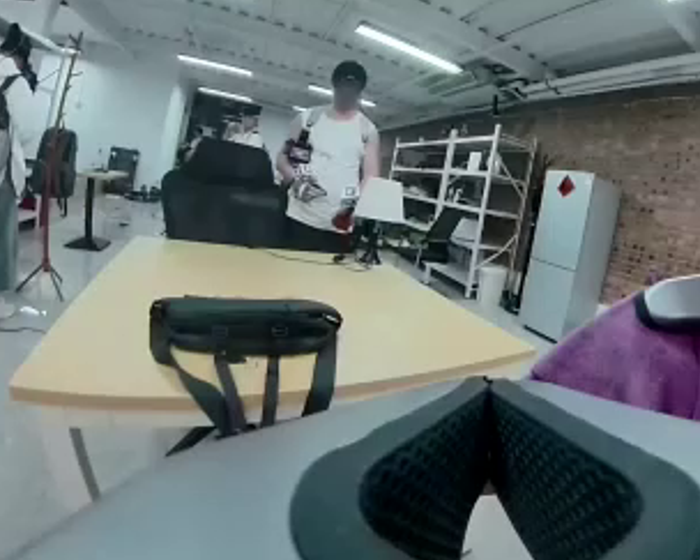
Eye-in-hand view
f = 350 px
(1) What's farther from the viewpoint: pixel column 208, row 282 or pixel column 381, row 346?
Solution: Pixel column 208, row 282
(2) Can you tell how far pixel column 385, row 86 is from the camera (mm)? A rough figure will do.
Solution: 5272 mm
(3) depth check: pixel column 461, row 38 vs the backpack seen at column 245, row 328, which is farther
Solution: Pixel column 461, row 38
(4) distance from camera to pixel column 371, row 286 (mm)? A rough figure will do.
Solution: 1212 mm
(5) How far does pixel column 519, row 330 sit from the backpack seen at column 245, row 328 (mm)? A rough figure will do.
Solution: 2853 mm
